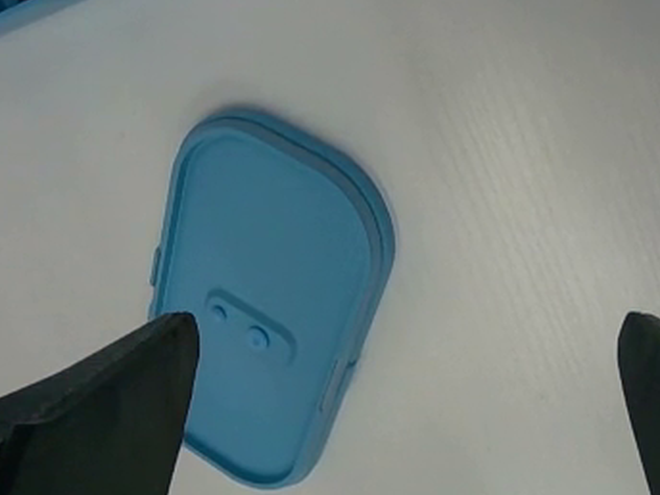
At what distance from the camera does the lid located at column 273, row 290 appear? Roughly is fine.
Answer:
It's 13in away.
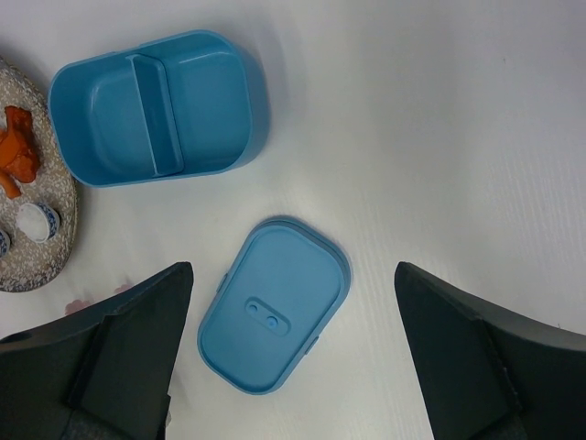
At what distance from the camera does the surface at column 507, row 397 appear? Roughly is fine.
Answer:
It's 3in away.
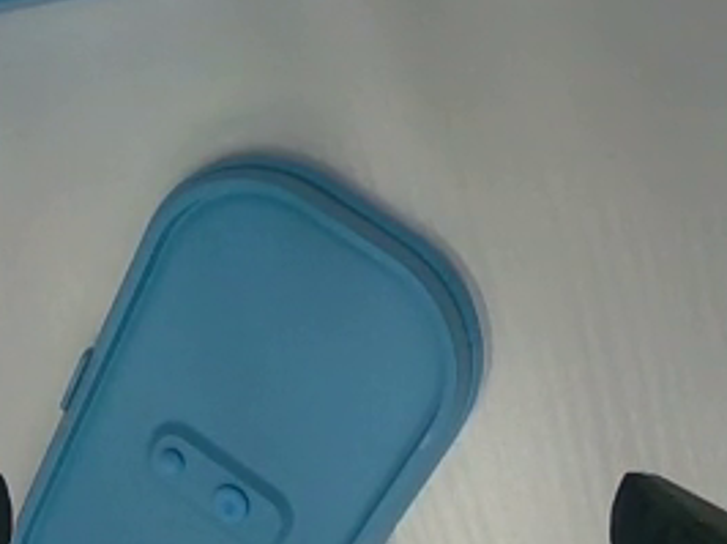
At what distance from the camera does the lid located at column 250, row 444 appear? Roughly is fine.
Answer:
It's 12in away.
